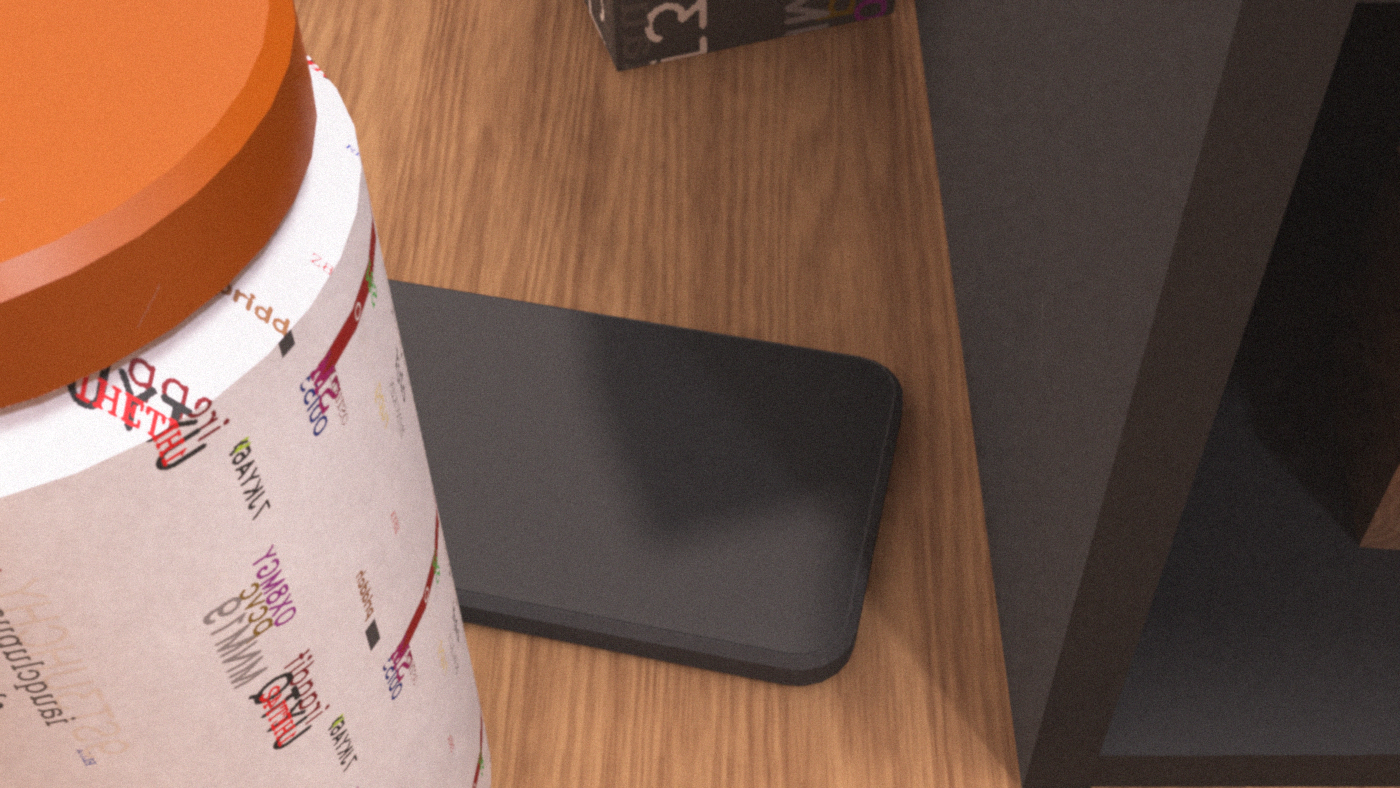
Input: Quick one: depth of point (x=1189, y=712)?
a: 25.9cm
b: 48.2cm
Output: a
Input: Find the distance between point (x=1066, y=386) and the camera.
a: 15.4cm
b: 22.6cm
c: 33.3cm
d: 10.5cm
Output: b
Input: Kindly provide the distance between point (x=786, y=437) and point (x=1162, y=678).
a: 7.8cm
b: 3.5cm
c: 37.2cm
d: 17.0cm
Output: a
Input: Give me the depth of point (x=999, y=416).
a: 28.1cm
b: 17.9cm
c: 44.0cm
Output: a
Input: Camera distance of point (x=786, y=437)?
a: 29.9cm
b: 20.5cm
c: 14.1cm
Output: a
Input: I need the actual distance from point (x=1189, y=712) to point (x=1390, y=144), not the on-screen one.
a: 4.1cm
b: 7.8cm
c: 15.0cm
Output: c
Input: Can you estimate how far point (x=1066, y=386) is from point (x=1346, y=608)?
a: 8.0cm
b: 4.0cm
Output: a
